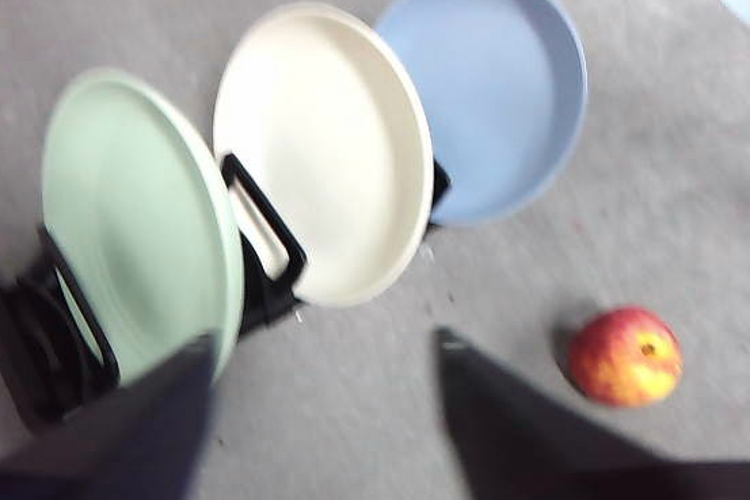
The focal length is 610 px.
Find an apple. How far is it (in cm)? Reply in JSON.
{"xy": [624, 355], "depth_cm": 44.7}
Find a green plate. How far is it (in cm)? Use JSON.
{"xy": [136, 206], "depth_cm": 39.7}
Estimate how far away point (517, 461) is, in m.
0.092
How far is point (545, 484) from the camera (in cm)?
8.3
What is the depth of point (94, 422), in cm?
9.1
